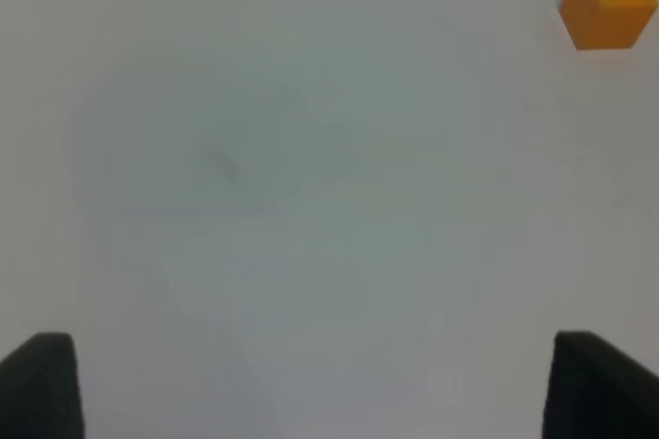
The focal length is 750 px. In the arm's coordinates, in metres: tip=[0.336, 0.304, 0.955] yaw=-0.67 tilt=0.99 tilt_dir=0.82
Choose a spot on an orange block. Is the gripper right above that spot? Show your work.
Orange block: pixel (607, 9)
Spot straight below the gripper: below the image
Offset right in the image: about 0.213 m
Offset up in the image: about 0.299 m
Image right, in the arm's axes = (cos(yaw), sin(yaw)) = (cos(-0.67), sin(-0.67)) = (0.784, -0.621)
Image up, in the arm's axes = (-sin(yaw), cos(yaw)) = (0.621, 0.784)
Move = offset right * image right + offset up * image up = 0.213 * (0.784, -0.621) + 0.299 * (0.621, 0.784) = (0.353, 0.102) m
New position = tip + move = (0.336, 0.304) + (0.353, 0.102) = (0.689, 0.406) m
Distance to move = sqrt(0.353^2 + 0.102^2) = 0.367 m
Lined up (within 0.02 m)? 0.367 >= 0.02, so no
